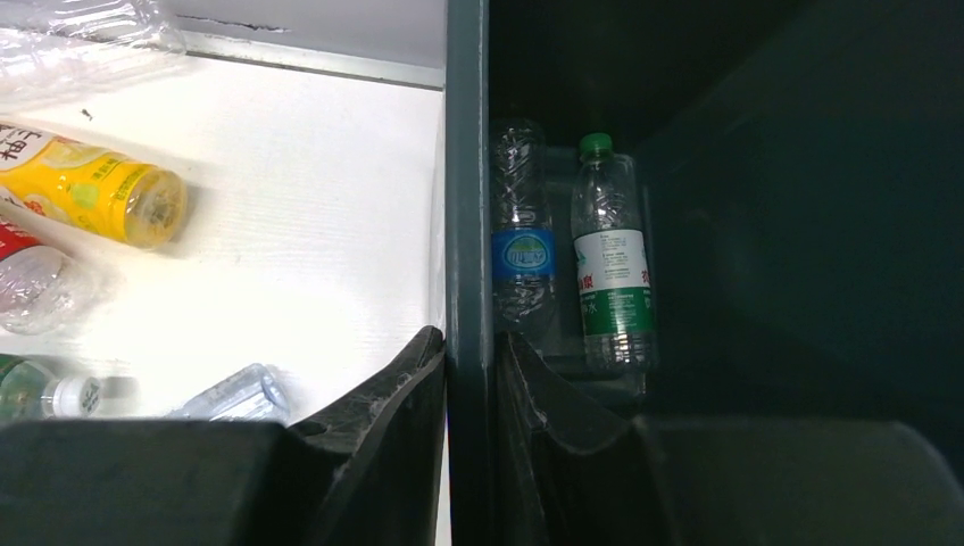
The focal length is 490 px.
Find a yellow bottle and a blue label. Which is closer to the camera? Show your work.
Yellow bottle: pixel (79, 182), depth ≈ 35.5 cm
Blue label: pixel (523, 247), depth ≈ 42.0 cm
Comparison: 35.5 < 42.0
Closer to the camera: yellow bottle
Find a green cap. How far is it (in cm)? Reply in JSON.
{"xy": [597, 142], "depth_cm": 47.2}
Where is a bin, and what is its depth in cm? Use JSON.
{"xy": [781, 107], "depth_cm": 34.6}
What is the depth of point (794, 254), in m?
0.342
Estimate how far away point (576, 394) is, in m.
0.089
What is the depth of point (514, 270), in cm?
41.9
